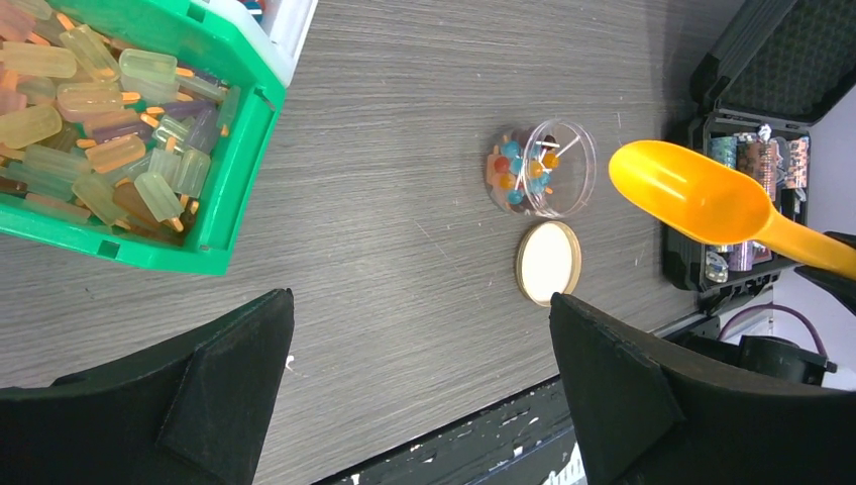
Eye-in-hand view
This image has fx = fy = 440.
Q1. Please report the left/right offset of the scoop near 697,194 from the gripper. A rough figure will do.
A1. 8 inches right

Q2. You're trying to reach the jar near 542,164. Move left or right?
A2. Right

Q3. How much more must the gripper move forward for its fingers to be level with the jar near 542,164? A rough figure will do.
A3. About 9 inches

Q4. I need the approach-axis distance from the fingertips to the scoop. A rough figure will do.
A4. About 7 inches

